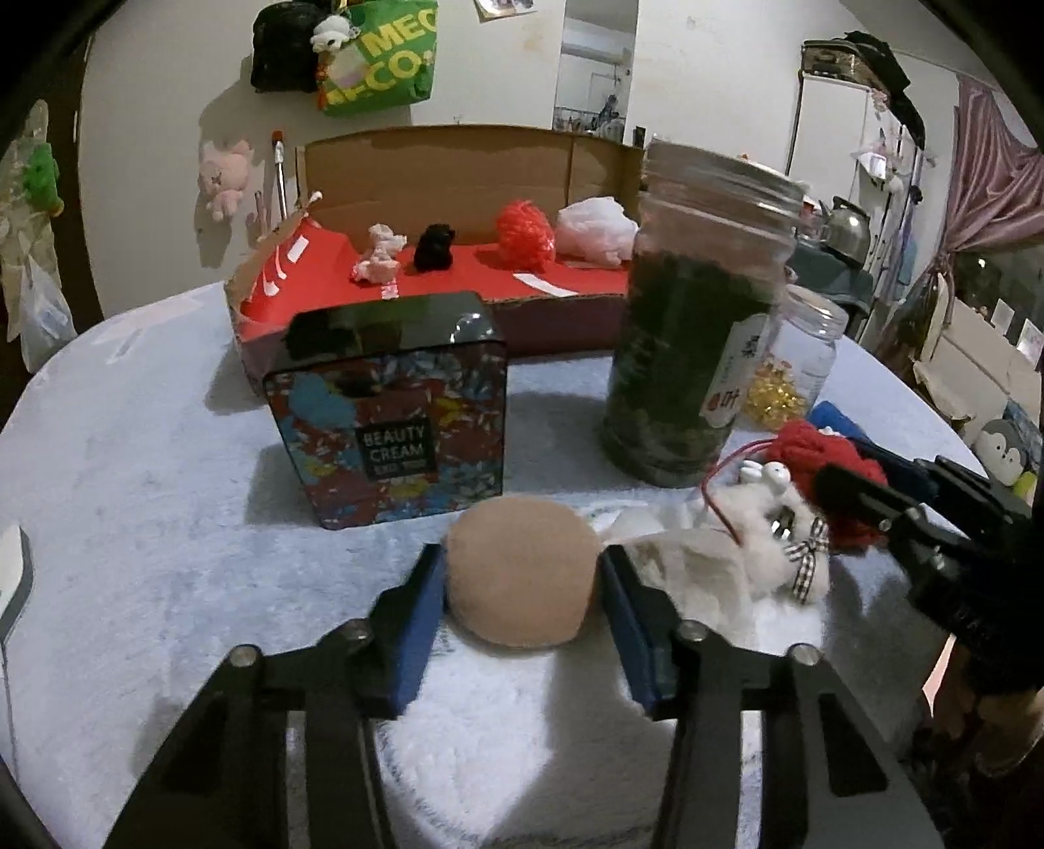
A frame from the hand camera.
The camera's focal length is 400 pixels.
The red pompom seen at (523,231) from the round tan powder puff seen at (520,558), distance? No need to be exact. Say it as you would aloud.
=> Eleven inches
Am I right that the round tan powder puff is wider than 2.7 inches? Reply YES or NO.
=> NO
